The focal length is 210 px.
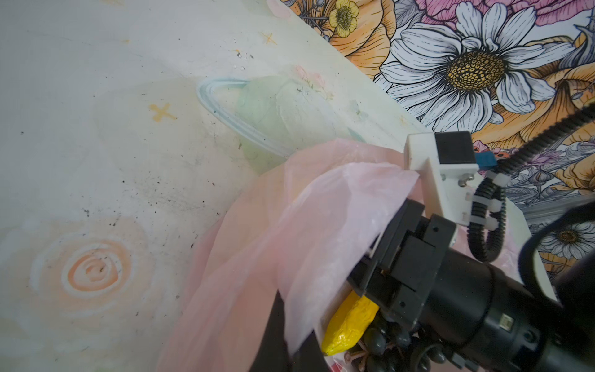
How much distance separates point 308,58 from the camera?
1.218ft

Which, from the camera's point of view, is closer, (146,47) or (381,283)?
(381,283)

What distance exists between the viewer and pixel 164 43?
0.23 m

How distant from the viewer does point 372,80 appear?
50.0 centimetres

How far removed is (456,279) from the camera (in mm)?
130

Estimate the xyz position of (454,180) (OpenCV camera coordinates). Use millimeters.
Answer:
(127, 1, 161)

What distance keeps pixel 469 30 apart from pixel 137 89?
1.784ft

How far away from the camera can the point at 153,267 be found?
156 millimetres

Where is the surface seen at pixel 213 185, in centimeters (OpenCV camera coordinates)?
(-7.4, 0.6, 20.2)

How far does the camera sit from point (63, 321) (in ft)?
0.41

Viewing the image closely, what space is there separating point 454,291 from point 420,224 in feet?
0.14

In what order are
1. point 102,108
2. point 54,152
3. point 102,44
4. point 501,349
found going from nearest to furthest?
point 501,349
point 54,152
point 102,108
point 102,44

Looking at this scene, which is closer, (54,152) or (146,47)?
(54,152)

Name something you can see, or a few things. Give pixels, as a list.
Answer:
- plastic bag [251,257]

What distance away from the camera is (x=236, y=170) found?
8.66 inches

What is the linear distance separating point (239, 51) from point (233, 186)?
18.8 centimetres

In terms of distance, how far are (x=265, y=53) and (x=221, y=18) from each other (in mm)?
73

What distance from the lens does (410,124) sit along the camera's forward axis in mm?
482
